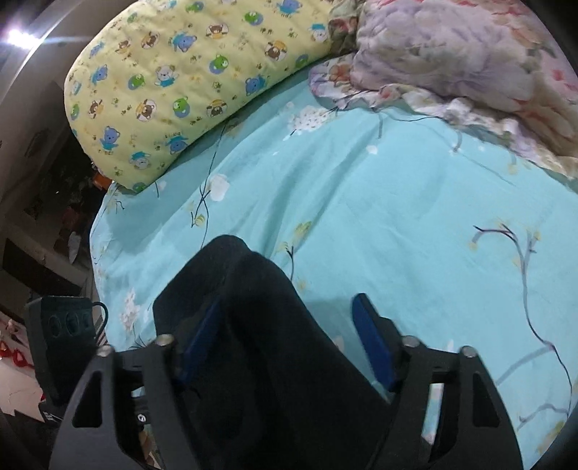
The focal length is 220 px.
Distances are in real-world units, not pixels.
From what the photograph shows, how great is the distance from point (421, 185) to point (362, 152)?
2.50 inches

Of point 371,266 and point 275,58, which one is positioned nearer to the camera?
point 371,266

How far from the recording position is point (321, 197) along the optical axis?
183mm

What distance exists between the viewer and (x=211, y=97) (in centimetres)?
24.1

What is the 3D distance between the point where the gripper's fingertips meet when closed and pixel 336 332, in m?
0.040

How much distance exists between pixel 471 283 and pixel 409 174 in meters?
0.097

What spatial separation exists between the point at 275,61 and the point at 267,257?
0.257 metres

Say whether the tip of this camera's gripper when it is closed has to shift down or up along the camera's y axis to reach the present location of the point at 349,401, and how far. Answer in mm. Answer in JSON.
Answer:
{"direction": "down", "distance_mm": 50}

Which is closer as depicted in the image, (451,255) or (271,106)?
(451,255)

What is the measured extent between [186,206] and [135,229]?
0.365 feet

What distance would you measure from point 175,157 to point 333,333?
318mm

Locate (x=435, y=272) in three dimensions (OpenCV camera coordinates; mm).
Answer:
(95, 21, 118)

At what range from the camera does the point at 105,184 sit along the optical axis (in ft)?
5.132

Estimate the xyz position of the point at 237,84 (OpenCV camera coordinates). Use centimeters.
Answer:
(-6.6, -20.7, 23.9)

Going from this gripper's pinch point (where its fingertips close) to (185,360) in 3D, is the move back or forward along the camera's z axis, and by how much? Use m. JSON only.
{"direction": "back", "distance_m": 0.061}

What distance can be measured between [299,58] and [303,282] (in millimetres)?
292

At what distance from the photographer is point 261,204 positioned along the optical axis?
210mm

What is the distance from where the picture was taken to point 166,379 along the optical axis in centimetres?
5.4

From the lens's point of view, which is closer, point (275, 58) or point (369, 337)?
point (369, 337)

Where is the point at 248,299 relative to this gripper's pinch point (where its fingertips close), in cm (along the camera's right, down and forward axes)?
(-2.5, 0.1, 0.6)

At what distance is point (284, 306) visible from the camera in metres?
0.134

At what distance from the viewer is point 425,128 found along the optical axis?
0.159 m

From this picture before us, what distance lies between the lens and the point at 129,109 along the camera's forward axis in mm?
206

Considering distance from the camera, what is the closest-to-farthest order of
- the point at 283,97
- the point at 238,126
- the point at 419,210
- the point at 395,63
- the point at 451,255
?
1. the point at 451,255
2. the point at 419,210
3. the point at 395,63
4. the point at 283,97
5. the point at 238,126

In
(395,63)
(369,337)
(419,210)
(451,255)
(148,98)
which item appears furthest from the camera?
(148,98)

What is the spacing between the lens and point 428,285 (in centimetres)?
11.7

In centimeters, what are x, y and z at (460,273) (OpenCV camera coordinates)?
(11.0, 2.1, 10.9)
